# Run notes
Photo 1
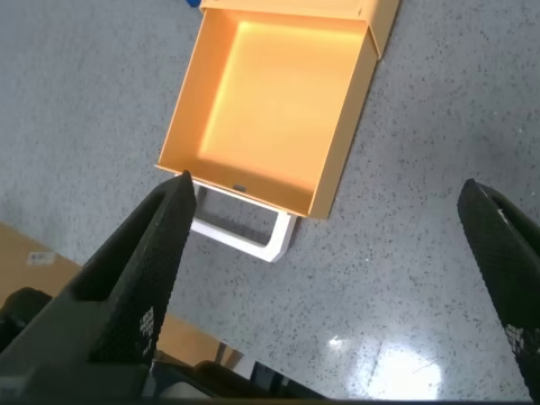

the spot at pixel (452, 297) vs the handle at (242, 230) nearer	The spot at pixel (452, 297).
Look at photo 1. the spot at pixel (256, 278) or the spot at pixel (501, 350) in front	The spot at pixel (501, 350).
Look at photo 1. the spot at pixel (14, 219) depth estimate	62.6 centimetres.
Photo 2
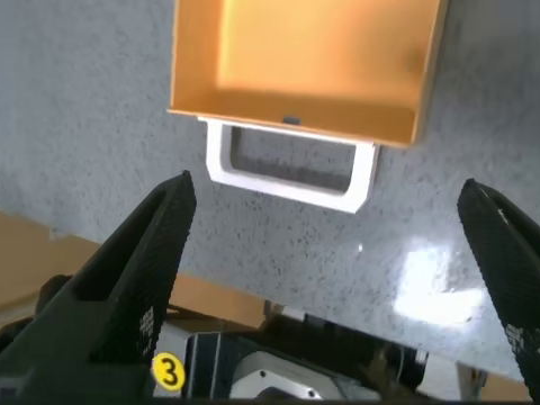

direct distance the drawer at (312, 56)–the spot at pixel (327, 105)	4.2 centimetres.
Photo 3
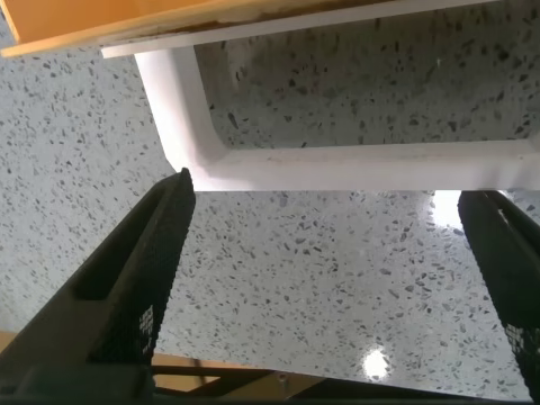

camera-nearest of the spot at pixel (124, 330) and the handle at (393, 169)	The spot at pixel (124, 330).
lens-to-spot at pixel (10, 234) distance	25.9 centimetres.
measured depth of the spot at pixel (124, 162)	19.7 centimetres.
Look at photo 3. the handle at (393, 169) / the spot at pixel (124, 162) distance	14.0 centimetres.
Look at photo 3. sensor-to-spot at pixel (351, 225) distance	16.5 centimetres.
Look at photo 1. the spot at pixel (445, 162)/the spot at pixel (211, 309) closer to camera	The spot at pixel (445, 162).
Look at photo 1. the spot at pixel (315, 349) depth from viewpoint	37.4 centimetres.
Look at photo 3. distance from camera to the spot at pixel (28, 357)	6.5 centimetres.
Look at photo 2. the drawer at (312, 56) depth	30.2 centimetres.
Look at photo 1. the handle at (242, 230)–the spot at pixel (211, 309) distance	10.1 centimetres.
